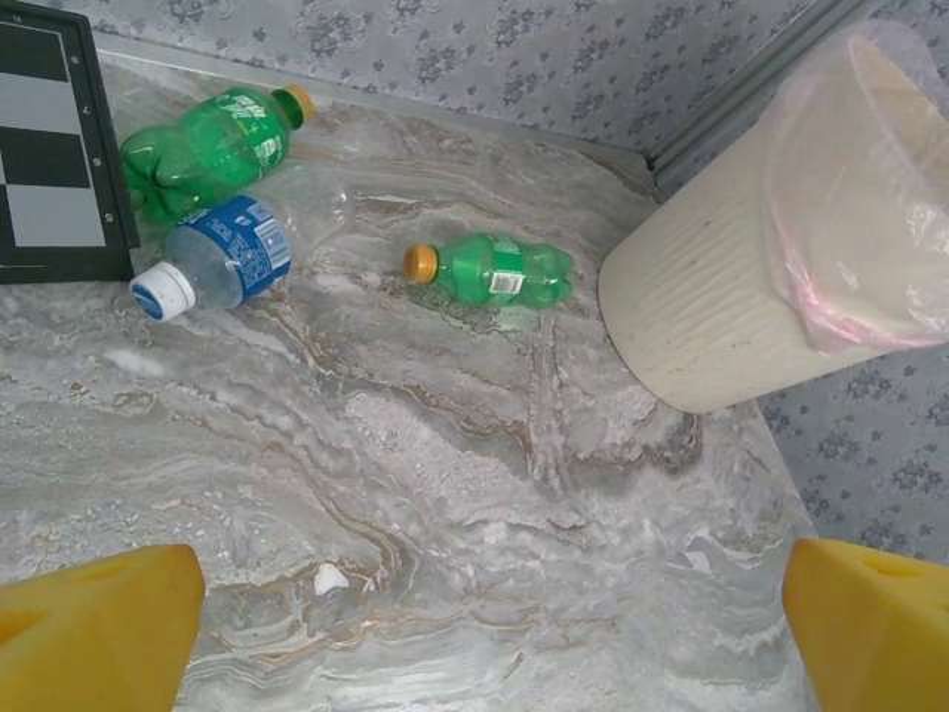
Were the blue-labelled bottle seen at (223, 255) swapped with the green bottle seen at (497, 270), would the blue-labelled bottle seen at (223, 255) move toward the right side of the frame?
yes
If the arm slides the blue-labelled bottle seen at (223, 255) to the right in the image, does that move it away from or toward the green bottle seen at (497, 270)?
toward
